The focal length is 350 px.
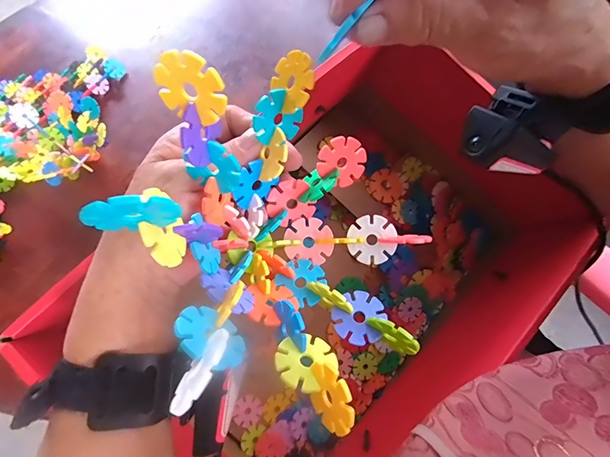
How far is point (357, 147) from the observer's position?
0.223 m

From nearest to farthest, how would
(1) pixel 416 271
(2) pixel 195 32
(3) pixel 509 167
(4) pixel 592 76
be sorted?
1. (4) pixel 592 76
2. (3) pixel 509 167
3. (1) pixel 416 271
4. (2) pixel 195 32

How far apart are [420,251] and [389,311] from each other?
0.086 metres

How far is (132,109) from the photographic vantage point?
1.825ft

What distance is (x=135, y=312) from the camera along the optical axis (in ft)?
0.640

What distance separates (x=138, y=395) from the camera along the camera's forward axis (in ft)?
0.601

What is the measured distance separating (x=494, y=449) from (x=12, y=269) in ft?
1.902

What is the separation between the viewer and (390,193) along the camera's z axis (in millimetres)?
439

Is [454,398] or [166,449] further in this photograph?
[454,398]

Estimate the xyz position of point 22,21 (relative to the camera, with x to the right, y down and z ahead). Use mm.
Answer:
(-517, -381, 656)

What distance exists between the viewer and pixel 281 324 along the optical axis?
0.629 ft

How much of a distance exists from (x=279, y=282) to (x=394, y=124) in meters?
0.294

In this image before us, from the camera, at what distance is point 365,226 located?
0.228 metres

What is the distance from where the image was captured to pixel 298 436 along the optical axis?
15.16 inches

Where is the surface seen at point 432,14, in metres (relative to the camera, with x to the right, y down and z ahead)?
(0.048, -0.080, 0.132)

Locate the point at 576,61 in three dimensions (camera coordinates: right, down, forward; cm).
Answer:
(11.5, -7.1, 14.9)

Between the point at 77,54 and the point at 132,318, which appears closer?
the point at 132,318

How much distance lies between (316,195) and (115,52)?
0.585m

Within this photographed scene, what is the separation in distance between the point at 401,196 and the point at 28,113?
516mm

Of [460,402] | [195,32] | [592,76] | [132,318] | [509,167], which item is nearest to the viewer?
[592,76]

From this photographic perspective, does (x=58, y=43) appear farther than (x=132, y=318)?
Yes

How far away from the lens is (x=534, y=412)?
0.744 feet

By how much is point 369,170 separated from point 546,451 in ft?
1.021
